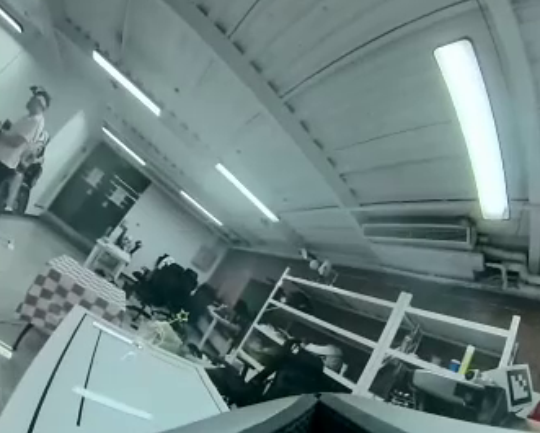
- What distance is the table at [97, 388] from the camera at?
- 1.4ft
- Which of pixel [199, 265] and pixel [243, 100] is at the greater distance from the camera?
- Pixel [199, 265]
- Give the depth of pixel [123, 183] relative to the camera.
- 19.0ft
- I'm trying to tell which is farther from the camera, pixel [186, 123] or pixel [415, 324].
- Pixel [186, 123]
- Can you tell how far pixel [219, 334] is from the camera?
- 15.4ft
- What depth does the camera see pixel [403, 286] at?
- 9.1ft
